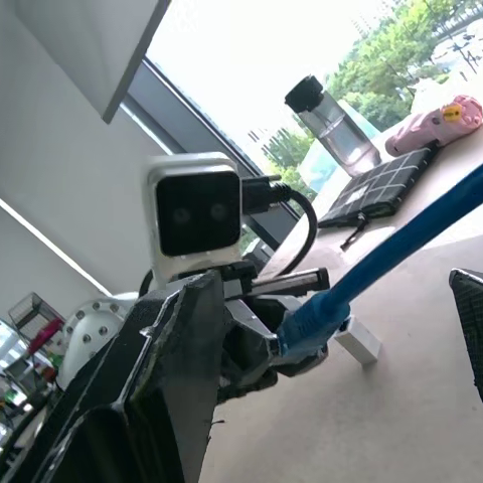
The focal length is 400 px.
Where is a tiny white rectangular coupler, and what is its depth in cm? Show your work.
Position in the image: (355, 340)
Endpoints: (350, 353), (370, 331)
Size in the image = √((370 − 350)² + (353 − 331)²) = 30 px
Actual size ≈ 2.3 cm
Depth = focal length × actual size / size in the image = 400 × 2.3 / 30 = 30.7 cm
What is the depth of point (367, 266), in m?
0.092
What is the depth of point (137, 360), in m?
0.063
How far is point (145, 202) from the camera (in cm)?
19.2
